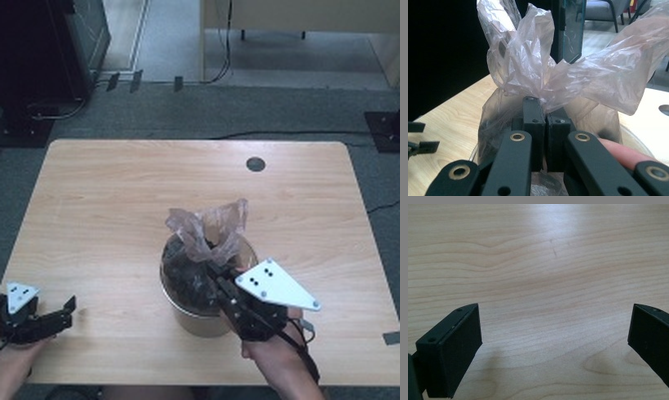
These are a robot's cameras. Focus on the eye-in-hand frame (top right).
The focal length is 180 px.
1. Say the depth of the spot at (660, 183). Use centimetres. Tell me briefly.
In camera coordinates, the spot at (660, 183) has a depth of 5.4 centimeters.
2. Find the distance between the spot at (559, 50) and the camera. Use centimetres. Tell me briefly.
The spot at (559, 50) is at a depth of 155.8 centimeters.
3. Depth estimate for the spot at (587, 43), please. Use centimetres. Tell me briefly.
Seen from the camera, the spot at (587, 43) lies at a depth of 273.0 centimeters.
